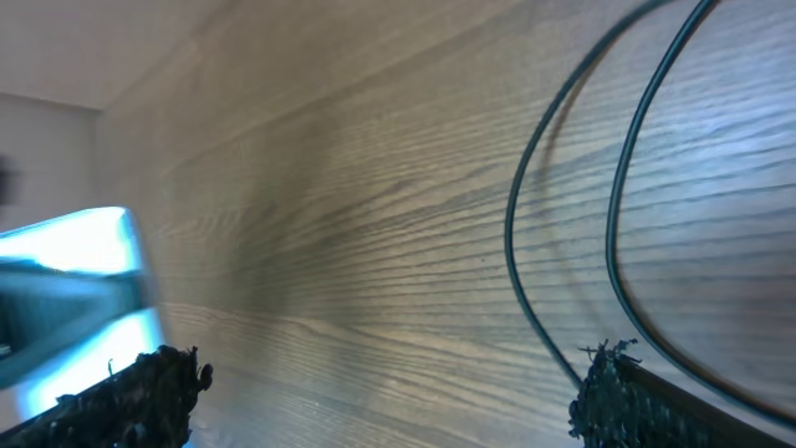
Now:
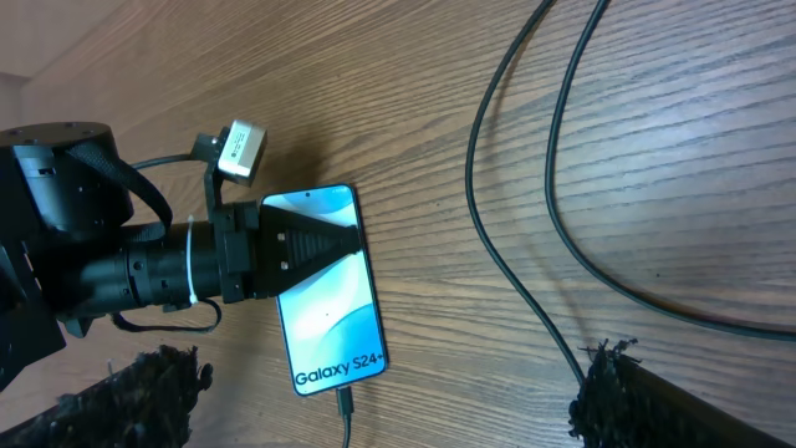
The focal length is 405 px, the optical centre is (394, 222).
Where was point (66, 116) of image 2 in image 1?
[130, 146]
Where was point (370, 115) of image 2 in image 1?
[411, 160]
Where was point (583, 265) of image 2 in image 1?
[652, 344]
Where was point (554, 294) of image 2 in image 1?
hidden
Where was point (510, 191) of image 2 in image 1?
[565, 251]
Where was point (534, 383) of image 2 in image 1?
out of view
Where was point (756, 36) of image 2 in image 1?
out of view
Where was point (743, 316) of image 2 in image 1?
out of view
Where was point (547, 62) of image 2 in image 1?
[609, 111]
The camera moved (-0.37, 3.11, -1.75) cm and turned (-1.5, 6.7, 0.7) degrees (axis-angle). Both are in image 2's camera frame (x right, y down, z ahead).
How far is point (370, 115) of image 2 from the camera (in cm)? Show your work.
Same point in image 1: (411, 160)
Lens distortion: small
With the camera's turn undone = (411, 160) rotated by (1.5, -6.7, -0.7) degrees = (363, 149)
Shift in y = 149 - 115 = 34 px
Pixels from centre = 149 - 222 = -73 px
Depth = (focal length × move down - pixels from centre × move ahead) / shift = (405 × 3.11 - (-73) × (-1.75)) / 34 = (1259.55 - 127.75) / 34 = 1131.8 / 34 = 33.3 cm
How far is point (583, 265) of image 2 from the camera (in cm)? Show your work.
Same point in image 1: (652, 344)
Lens distortion: small
With the camera's turn undone = (652, 344) rotated by (1.5, -6.7, -0.7) degrees = (590, 323)
Shift in y = 323 - 265 = 58 px
Pixels from centre = 323 - 222 = 101 px
Depth = (focal length × move down - pixels from centre × move ahead) / shift = (405 × 3.11 - 101 × (-1.75)) / 58 = (1259.55 - (-176.75)) / 58 = 1436.3 / 58 = 24.8 cm
